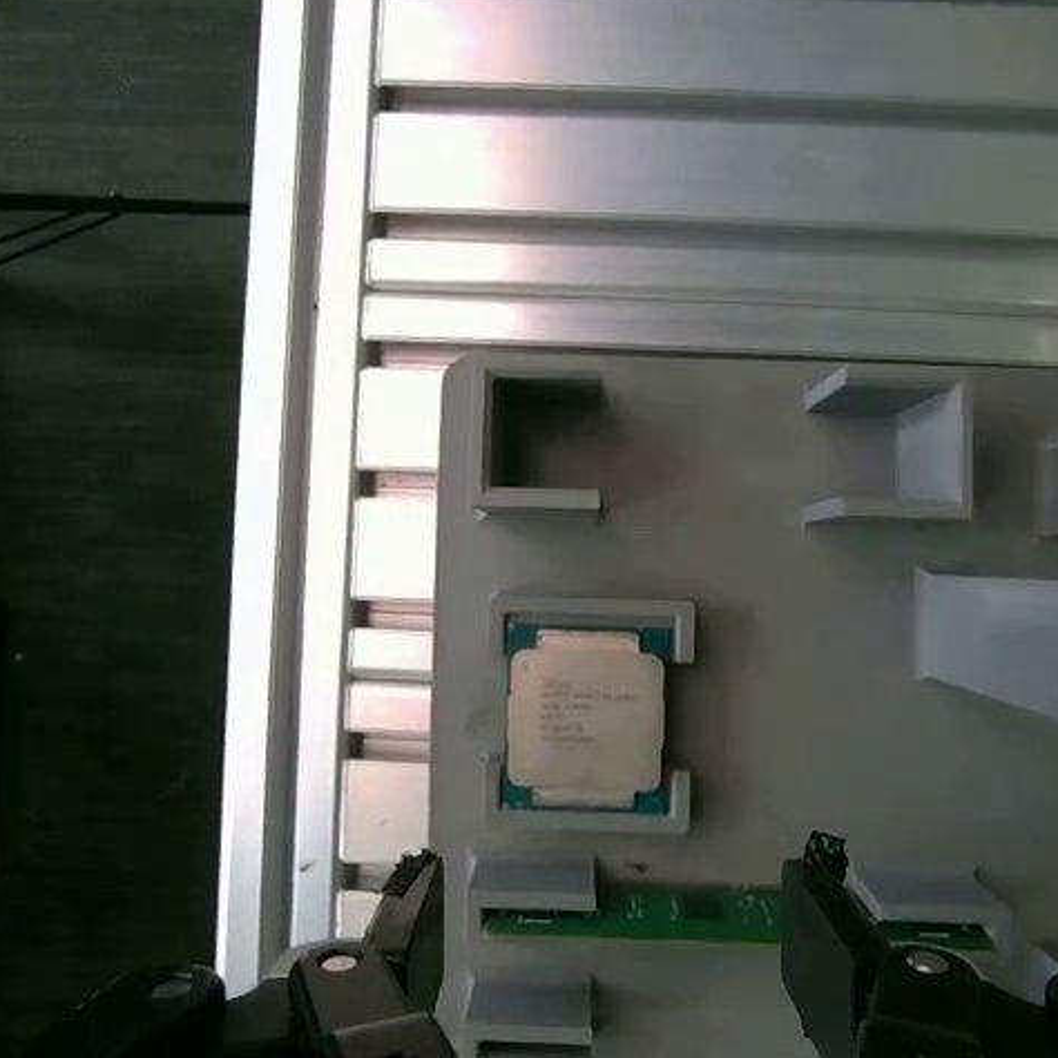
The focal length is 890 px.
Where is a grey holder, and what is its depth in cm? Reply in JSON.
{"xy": [902, 431], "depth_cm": 25.5}
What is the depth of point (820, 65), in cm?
26.8
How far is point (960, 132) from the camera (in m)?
0.267
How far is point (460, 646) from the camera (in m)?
0.262
